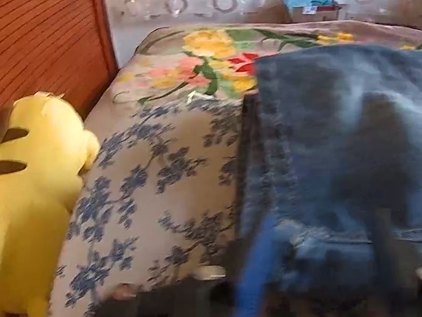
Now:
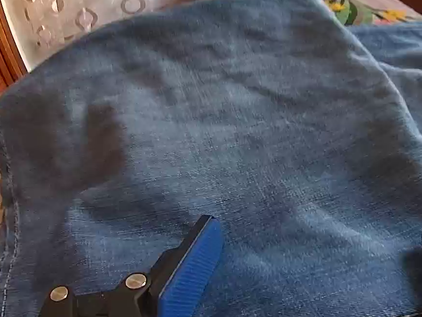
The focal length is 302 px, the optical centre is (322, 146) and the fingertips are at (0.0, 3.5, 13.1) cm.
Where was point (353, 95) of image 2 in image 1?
out of view
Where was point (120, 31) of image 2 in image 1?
[379, 51]
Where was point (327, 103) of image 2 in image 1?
out of view
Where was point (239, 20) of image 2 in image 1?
out of view
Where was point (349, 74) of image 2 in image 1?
out of view
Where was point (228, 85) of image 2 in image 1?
out of view
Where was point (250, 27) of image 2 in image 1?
out of view
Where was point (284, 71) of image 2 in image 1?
out of view
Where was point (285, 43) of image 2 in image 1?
out of view
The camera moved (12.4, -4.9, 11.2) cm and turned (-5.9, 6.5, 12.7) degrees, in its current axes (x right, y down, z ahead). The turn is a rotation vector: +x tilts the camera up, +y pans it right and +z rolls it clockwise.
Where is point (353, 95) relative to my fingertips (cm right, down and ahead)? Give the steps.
In image 1: out of view, so can't triangulate
Depth by eye ≈ 14.0 cm
Right of the camera = (x − centre x) × depth / focal length = (353 − 322) × 14.0 / 302 = 1.4 cm
Down from the camera = (y − centre y) × depth / focal length = (95 − 146) × 14.0 / 302 = -2.4 cm
From the fingertips = (right, down, depth) − fingertips = (1.4, -2.4, 14.0) − (0.0, 3.5, 13.1) = (1.4, -5.9, 0.9) cm
Between the fingers? no
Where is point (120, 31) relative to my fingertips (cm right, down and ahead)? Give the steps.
In image 1: (379, 51)
Lens distortion: too large to triangulate
Depth by eye ≈ 14.6 cm
Right of the camera ≈ -12.5 cm
Down from the camera ≈ -7.1 cm
From the fingertips = (right, down, depth) − fingertips = (-12.5, -7.1, 14.6) − (0.0, 3.5, 13.1) = (-12.5, -10.6, 1.5) cm
Between the fingers? no
